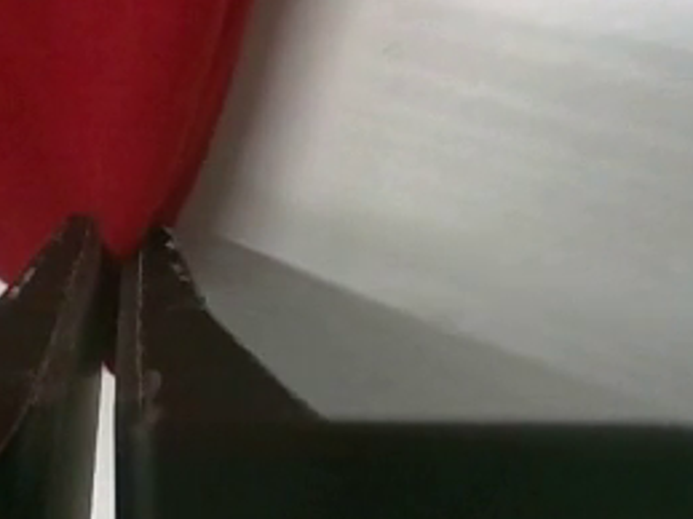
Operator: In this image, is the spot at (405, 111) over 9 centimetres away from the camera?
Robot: Yep.
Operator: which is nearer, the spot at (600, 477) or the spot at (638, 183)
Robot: The spot at (600, 477).
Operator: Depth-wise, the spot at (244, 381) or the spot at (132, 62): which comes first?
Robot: The spot at (244, 381).
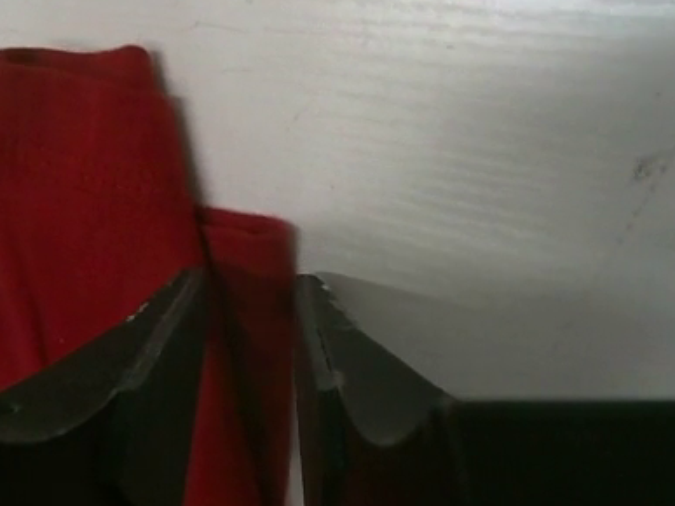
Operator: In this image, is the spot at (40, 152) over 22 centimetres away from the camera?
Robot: Nope.
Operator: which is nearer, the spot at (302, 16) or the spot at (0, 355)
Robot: The spot at (302, 16).
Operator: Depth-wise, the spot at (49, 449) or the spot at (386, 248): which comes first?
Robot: The spot at (49, 449).
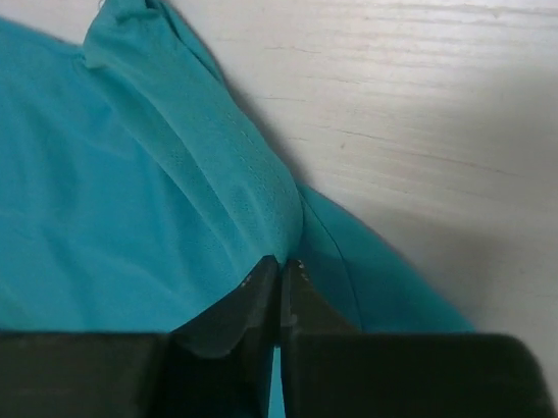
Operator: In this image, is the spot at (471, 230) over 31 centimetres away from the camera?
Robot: Nope.
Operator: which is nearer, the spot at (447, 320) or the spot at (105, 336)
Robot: The spot at (105, 336).
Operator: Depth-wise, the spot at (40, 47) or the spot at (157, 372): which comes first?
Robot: The spot at (157, 372).
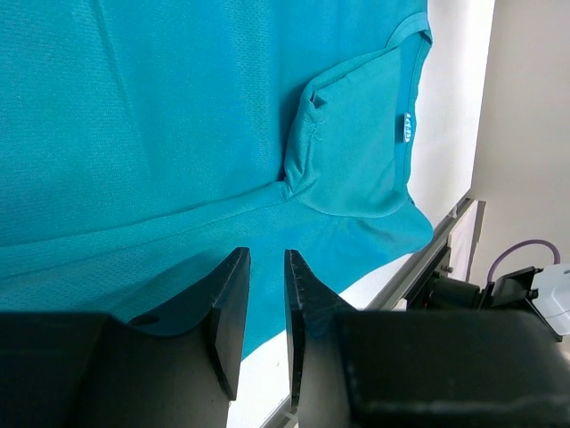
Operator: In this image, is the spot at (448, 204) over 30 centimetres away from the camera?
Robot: Yep.
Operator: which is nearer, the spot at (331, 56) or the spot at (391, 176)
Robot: The spot at (331, 56).
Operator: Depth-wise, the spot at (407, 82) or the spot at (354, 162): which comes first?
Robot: The spot at (354, 162).
